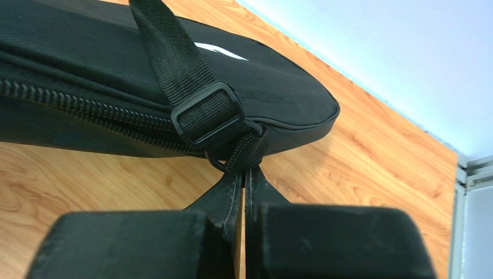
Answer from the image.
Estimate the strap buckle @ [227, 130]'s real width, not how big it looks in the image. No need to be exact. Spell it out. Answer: three centimetres
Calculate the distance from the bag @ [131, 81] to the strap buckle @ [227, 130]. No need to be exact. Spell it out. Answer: four centimetres
